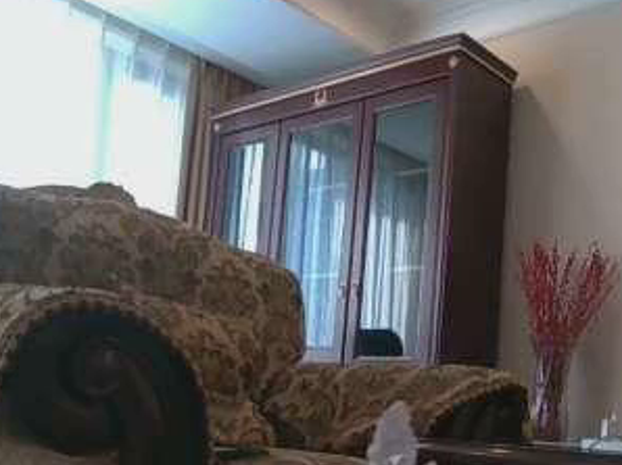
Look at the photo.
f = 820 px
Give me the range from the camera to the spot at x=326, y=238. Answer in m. 3.69
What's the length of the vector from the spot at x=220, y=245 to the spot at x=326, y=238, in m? 1.62
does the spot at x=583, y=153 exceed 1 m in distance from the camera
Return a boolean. true
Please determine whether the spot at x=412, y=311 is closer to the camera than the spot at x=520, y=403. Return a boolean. false
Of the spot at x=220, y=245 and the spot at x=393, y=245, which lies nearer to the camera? spot at x=220, y=245
